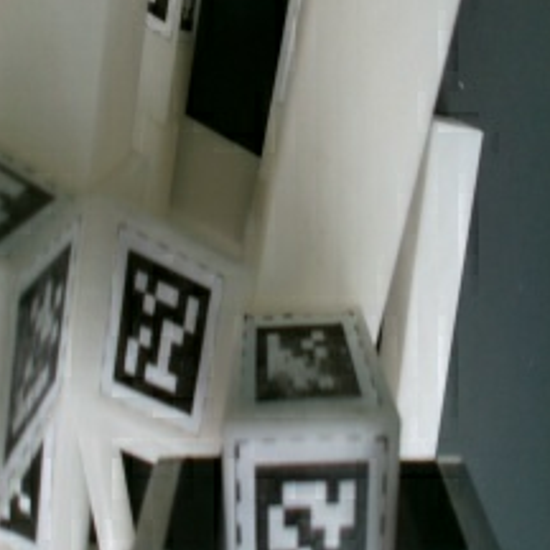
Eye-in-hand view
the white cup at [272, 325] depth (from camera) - not in view
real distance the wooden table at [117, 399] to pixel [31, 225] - no wooden table in this image
